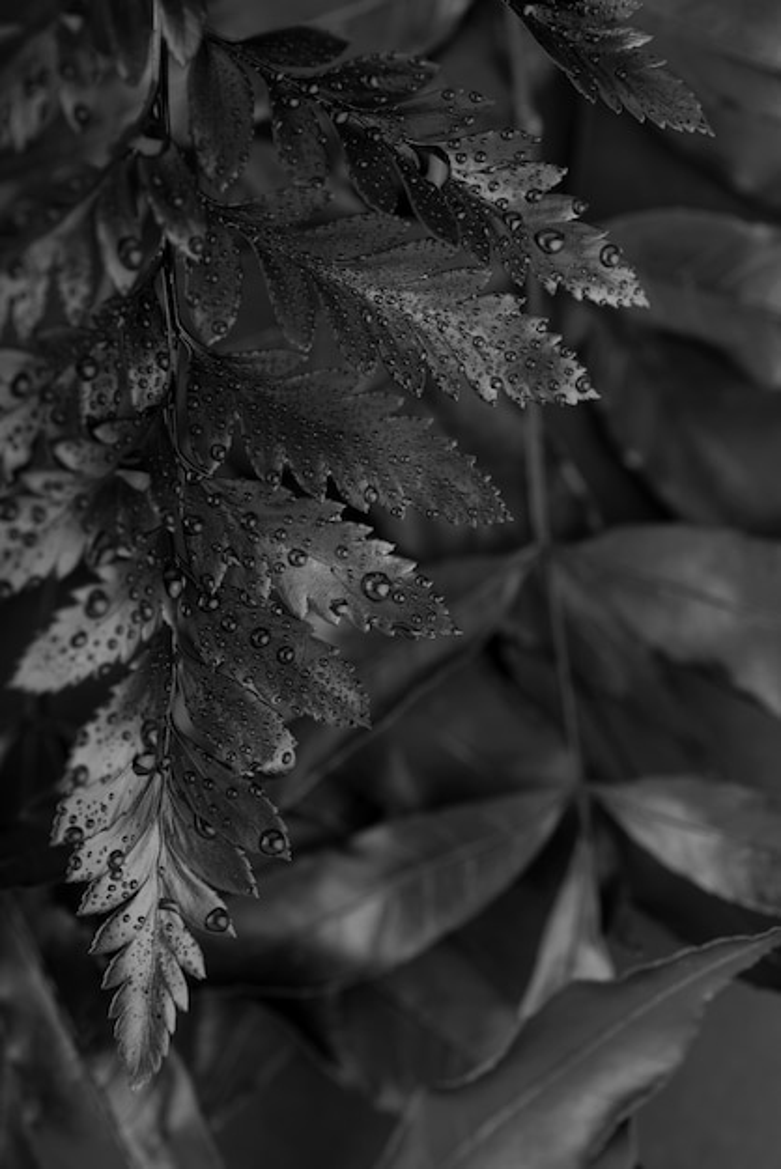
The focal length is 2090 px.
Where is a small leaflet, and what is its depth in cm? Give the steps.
Position in the image: (305, 559)
Opposite edges: (185, 507), (451, 622)
Size in the image = sqrt((451 - 185)^2 + (622 - 507)^2) = 290 px
Real size: about 3.5 cm
Depth = focal length * real size / size in the image = 2090 * 3.5 / 290 = 25.2 cm
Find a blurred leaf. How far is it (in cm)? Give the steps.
Position in the image: (382, 895)
Opposite edges: (213, 973), (561, 809)
Size in the image = sqrt((561 - 213)^2 + (973 - 809)^2) = 385 px
Real size: about 7.0 cm
Depth = focal length * real size / size in the image = 2090 * 7.0 / 385 = 38.0 cm
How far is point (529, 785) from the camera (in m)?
0.406
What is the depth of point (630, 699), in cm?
41.7
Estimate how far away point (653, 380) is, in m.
0.423
